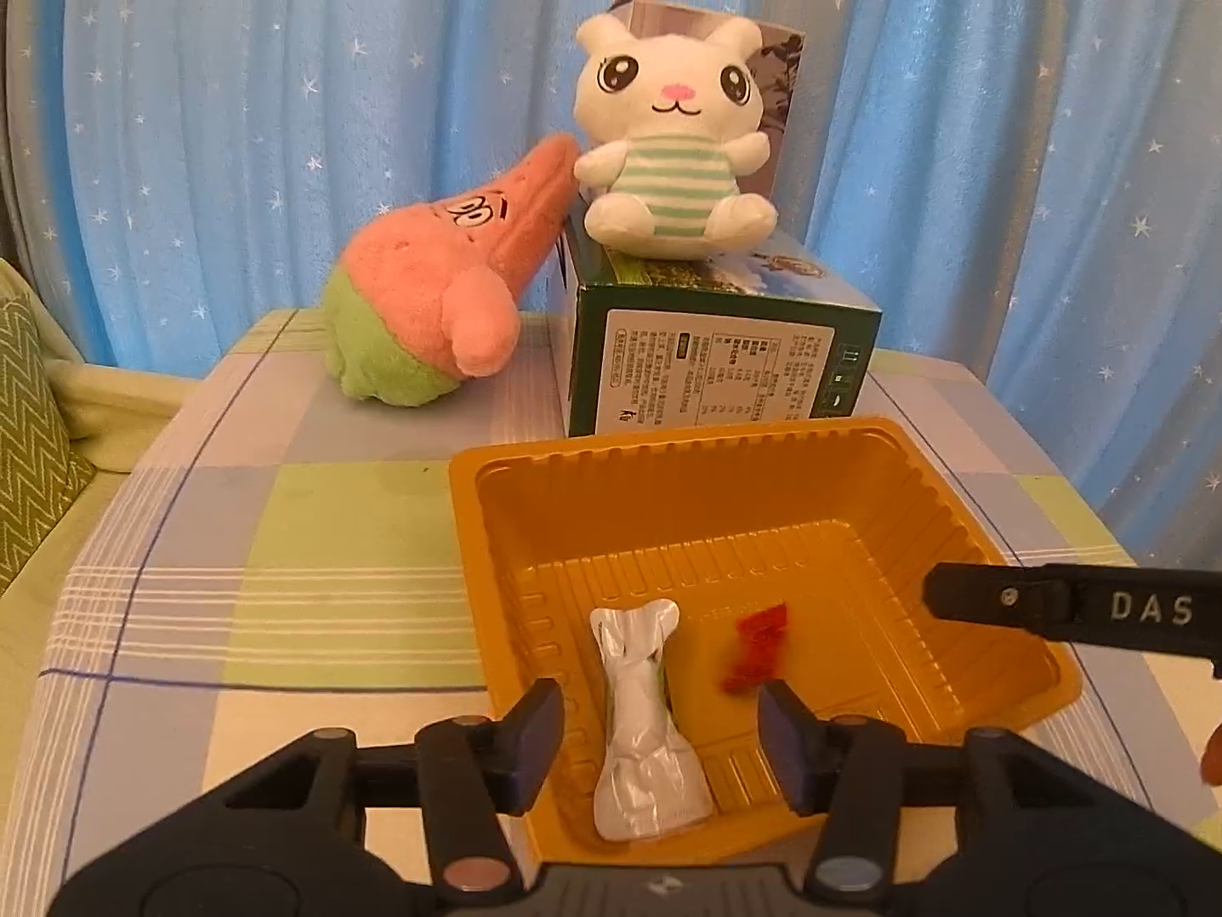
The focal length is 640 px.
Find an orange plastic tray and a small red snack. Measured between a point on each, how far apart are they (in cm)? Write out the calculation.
Orange plastic tray: at (680, 444), depth ≈ 33.5 cm
Small red snack: at (756, 652), depth ≈ 31.3 cm
Difference across the image ≈ 11.3 cm
Depth difference = 33.5 - 31.3 = 2.2 cm
Straight-line distance = sqrt(difference across the image^2 + depth difference^2) = sqrt(11.3^2 + 2.2^2) = 11.5 cm
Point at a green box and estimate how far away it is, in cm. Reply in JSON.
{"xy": [723, 358], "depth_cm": 39.5}
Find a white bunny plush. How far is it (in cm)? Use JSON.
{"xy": [671, 153], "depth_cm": 33.3}
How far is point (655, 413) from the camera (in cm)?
41.3
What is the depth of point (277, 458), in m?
0.38
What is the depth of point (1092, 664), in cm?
36.2
